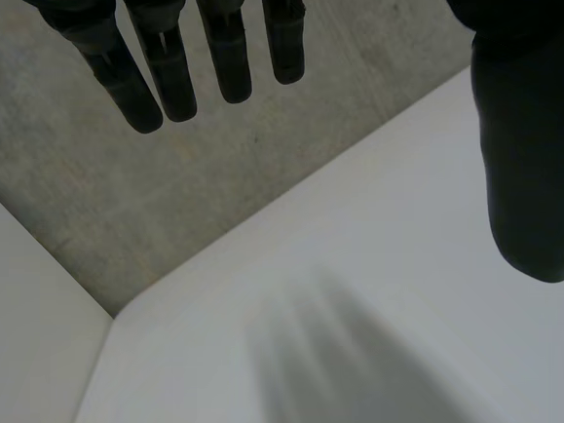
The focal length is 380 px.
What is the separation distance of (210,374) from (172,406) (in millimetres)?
43

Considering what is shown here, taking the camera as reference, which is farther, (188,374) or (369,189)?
(369,189)

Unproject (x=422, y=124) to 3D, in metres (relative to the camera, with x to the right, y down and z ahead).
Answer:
(0.205, -0.128, 0.552)

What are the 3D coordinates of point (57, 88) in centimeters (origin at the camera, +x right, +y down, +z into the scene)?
(-31.4, -17.3, 53.7)

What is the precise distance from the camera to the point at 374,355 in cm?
26.3

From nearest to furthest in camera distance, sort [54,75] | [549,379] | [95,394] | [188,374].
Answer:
[549,379], [188,374], [95,394], [54,75]

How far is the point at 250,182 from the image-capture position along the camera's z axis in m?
0.630

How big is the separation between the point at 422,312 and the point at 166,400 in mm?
248

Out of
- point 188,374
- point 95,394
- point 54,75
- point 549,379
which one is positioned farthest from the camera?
point 54,75

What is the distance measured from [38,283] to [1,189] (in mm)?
155

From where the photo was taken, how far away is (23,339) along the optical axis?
1.396 ft

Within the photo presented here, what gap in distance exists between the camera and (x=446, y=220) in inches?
13.21

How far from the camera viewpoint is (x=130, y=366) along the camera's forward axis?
17.66 inches

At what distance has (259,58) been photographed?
585mm

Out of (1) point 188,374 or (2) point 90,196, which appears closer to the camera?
(1) point 188,374

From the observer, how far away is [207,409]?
31.4 centimetres

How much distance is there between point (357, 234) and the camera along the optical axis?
0.403m

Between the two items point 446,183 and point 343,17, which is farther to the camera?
point 343,17

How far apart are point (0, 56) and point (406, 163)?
1.814 feet

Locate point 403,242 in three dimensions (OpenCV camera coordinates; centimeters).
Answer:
(11.1, 2.8, 34.7)

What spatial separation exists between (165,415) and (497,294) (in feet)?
0.951

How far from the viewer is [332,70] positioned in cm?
61.4

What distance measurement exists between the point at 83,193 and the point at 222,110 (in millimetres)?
244
